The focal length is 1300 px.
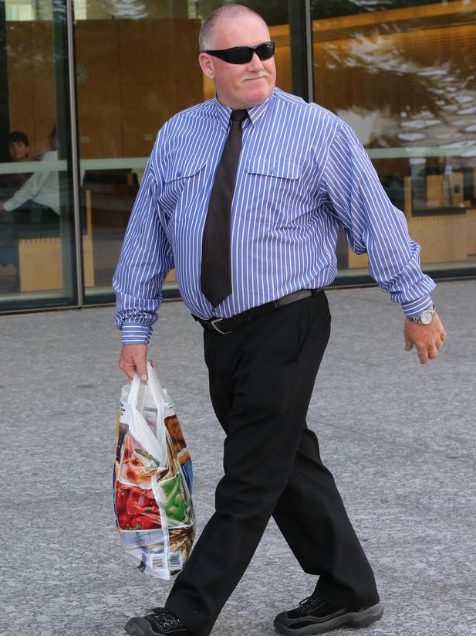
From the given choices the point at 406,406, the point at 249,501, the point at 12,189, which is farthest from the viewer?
the point at 12,189

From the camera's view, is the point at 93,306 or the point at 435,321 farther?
the point at 93,306

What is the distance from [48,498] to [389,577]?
174cm

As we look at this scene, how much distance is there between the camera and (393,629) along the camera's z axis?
398 cm

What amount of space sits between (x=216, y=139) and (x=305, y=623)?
1.48 meters

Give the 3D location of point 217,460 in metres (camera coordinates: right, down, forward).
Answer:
(-0.10, 0.67, 6.19)

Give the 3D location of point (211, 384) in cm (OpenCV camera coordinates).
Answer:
(-8, 20, 386)

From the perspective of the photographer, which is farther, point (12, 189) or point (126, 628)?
point (12, 189)

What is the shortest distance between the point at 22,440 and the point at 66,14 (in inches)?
259

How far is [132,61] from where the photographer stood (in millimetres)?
12636

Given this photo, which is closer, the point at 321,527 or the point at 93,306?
the point at 321,527

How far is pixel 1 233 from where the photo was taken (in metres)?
12.3

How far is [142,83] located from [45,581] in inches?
347

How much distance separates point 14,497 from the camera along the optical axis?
5.63 metres

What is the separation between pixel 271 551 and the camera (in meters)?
4.79

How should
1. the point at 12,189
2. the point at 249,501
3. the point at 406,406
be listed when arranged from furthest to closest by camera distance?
the point at 12,189 > the point at 406,406 > the point at 249,501

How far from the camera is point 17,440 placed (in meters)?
6.72

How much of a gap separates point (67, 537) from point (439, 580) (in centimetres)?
147

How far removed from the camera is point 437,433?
6.58m

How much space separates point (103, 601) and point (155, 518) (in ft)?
2.28

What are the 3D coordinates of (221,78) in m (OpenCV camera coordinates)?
(-0.05, -0.69, 3.76)

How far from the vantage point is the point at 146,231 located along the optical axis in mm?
3982

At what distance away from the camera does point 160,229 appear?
400 cm
